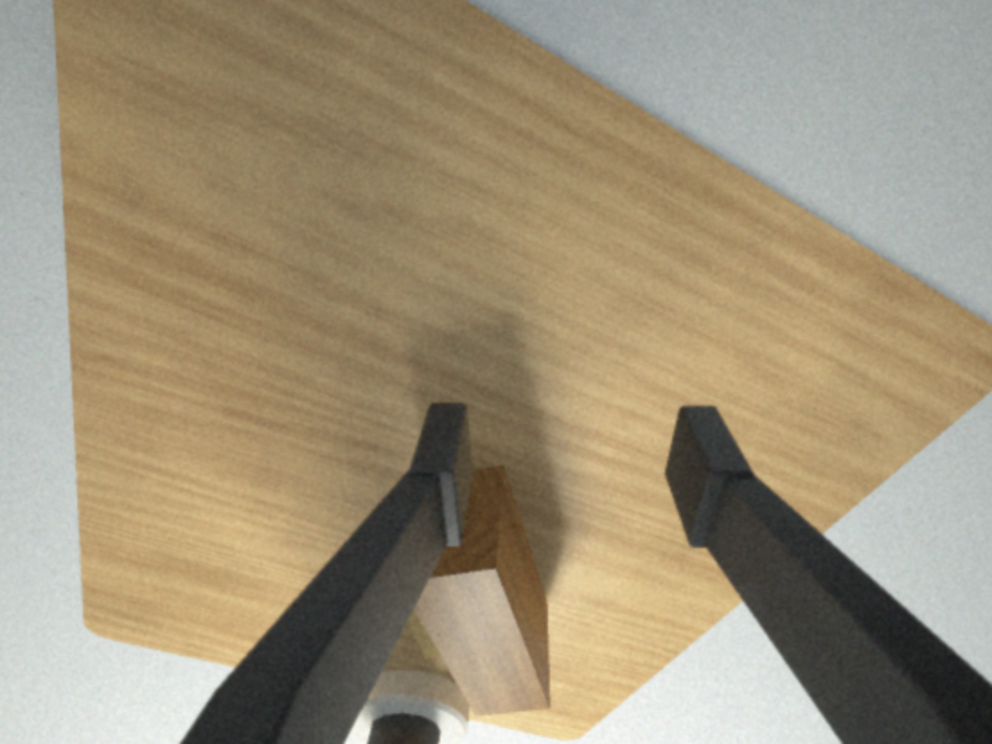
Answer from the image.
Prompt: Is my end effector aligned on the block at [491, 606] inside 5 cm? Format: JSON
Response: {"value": false}

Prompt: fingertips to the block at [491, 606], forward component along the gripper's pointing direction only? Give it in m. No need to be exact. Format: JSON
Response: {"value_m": 0.03}

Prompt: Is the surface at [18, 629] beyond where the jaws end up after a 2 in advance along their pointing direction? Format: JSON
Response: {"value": true}

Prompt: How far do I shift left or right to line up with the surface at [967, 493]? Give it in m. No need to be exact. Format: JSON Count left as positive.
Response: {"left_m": -0.22}

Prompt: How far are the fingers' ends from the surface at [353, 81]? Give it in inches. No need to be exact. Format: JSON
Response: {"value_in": 5}

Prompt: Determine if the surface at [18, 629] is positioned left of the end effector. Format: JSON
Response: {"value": true}

